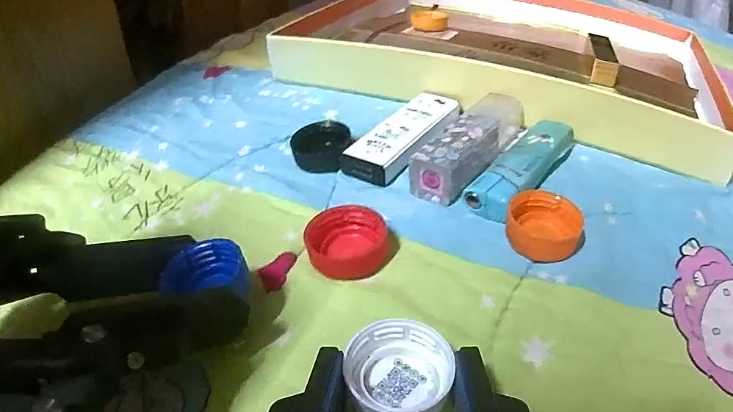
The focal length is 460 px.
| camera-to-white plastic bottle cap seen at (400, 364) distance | 4.8 in |
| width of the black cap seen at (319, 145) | 1.1 in |
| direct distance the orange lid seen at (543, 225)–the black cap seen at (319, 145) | 4.4 in |
